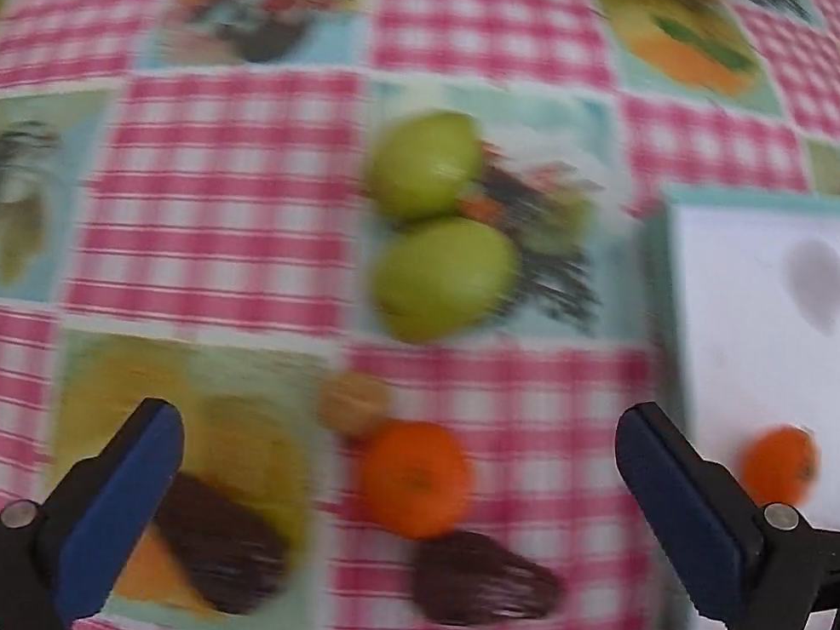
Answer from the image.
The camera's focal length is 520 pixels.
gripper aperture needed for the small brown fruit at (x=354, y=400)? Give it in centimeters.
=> 2.4 centimeters
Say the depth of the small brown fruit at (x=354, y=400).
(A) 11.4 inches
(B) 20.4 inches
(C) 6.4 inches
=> (C) 6.4 inches
